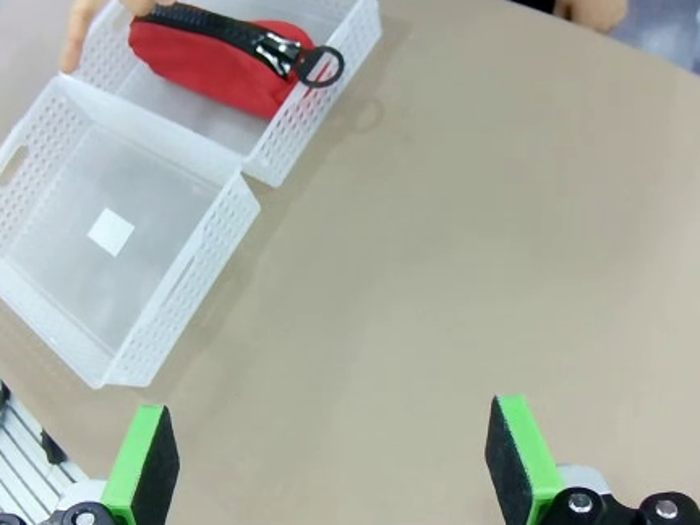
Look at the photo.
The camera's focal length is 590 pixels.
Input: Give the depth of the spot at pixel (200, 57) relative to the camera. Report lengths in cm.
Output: Approximately 51.9 cm
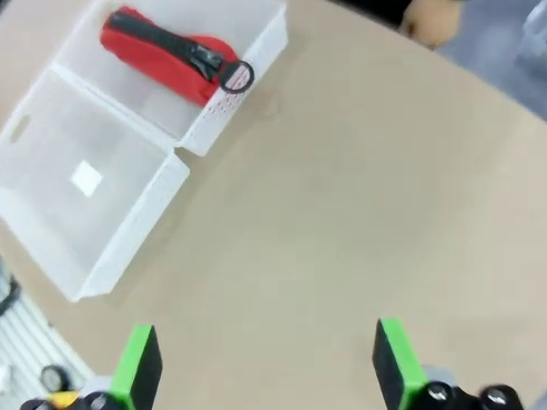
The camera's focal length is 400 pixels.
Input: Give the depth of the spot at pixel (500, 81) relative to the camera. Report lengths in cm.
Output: Approximately 133.3 cm
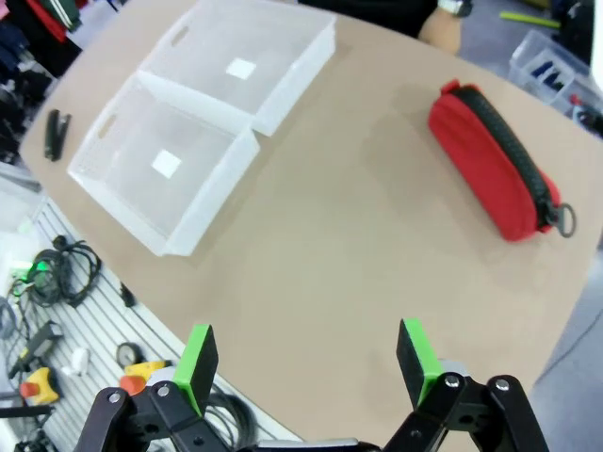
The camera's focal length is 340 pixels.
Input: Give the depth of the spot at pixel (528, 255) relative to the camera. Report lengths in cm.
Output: Approximately 37.6 cm
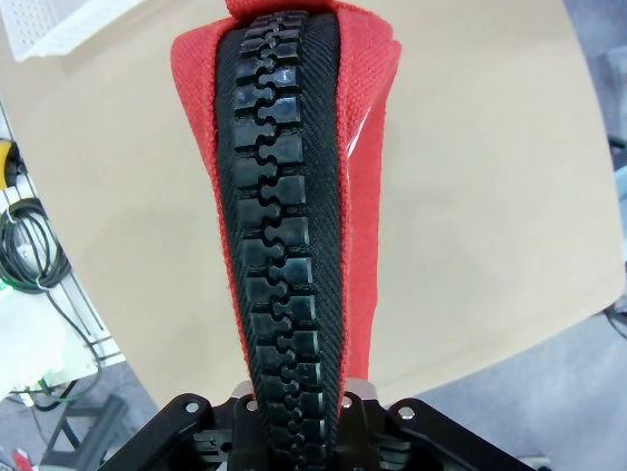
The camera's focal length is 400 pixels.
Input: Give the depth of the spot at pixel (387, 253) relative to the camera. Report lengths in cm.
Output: Approximately 38.5 cm
